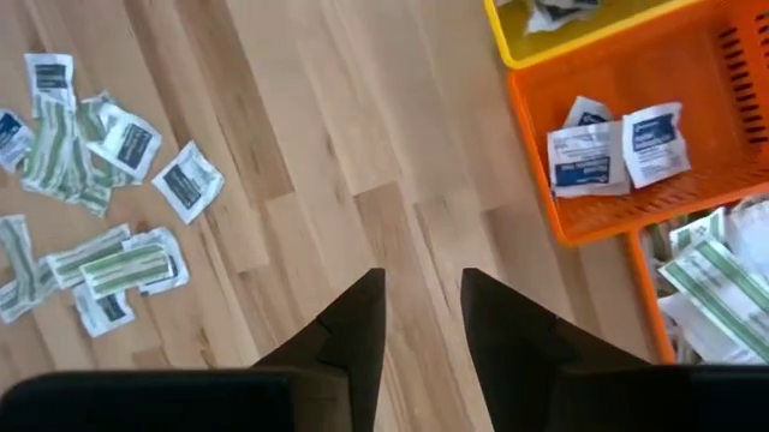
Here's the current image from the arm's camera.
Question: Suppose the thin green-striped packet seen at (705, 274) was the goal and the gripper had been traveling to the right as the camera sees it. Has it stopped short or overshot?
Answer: stopped short

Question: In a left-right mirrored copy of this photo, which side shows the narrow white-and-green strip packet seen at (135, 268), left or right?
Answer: right

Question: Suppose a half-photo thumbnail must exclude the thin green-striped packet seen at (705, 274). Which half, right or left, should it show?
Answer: left

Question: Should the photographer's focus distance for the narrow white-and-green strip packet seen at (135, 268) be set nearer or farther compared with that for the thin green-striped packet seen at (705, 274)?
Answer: farther

